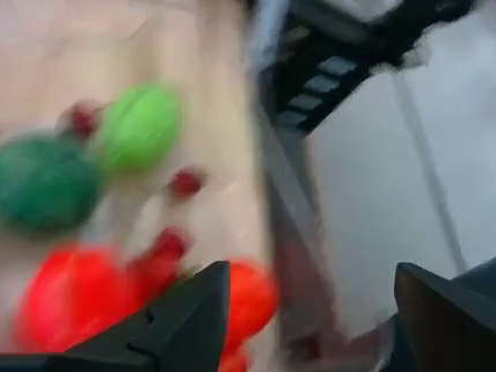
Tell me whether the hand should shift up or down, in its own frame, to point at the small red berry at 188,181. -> Down
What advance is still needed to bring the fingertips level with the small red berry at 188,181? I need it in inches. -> 7.3 in
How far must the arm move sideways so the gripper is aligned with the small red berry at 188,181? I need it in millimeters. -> Left by 82 mm
